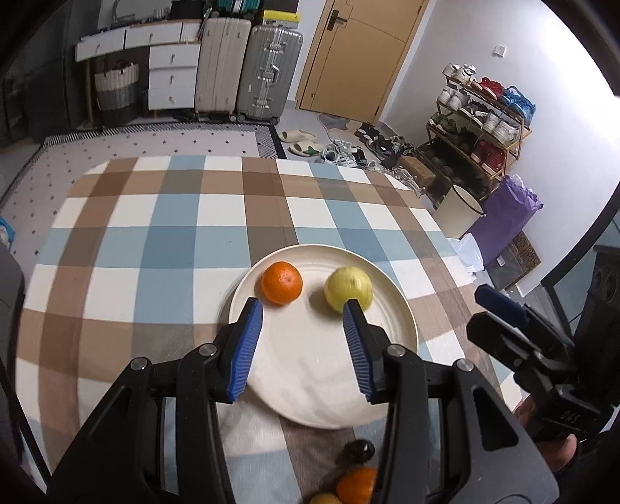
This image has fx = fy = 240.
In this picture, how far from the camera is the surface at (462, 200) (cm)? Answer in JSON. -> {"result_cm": 101.9}
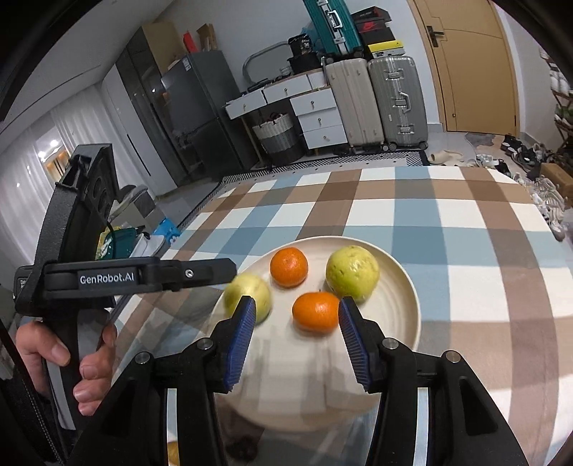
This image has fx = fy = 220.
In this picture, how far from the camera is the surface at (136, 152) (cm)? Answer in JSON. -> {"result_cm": 241.3}
